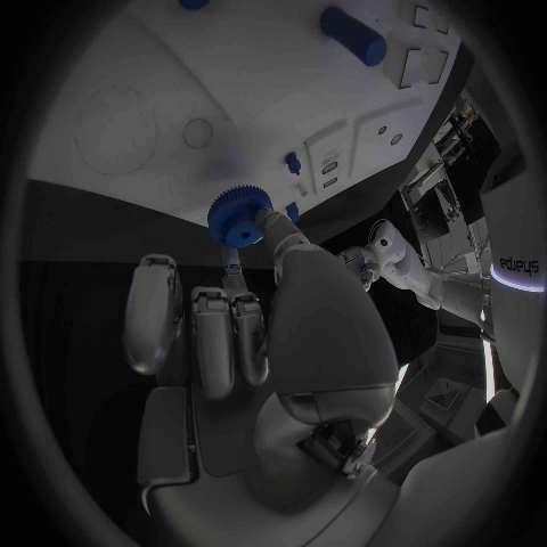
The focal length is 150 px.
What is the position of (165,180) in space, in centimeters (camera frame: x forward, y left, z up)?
(11.3, 9.7, 6.8)

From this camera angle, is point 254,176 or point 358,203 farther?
point 358,203

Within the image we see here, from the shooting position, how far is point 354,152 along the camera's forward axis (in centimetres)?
17.0

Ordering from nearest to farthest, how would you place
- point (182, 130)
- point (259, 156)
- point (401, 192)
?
point (182, 130), point (259, 156), point (401, 192)

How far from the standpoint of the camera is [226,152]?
121 millimetres

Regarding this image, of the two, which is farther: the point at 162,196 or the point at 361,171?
the point at 361,171

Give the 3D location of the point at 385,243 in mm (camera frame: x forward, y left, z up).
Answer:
(293, -269, 54)

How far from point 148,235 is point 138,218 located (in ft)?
0.119

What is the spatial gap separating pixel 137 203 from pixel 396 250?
1.542ft

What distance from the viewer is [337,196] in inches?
11.73

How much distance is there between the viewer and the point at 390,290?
1.064 meters

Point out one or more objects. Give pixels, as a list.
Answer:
- board [138,104]
- gear [236,215]

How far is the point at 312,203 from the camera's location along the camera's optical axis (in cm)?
28.7

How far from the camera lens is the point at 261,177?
0.563 ft

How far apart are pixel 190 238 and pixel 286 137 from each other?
0.180 meters

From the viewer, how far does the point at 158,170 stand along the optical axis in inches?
3.97

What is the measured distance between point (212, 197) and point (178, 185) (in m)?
0.046

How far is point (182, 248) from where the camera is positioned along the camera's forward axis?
0.771ft
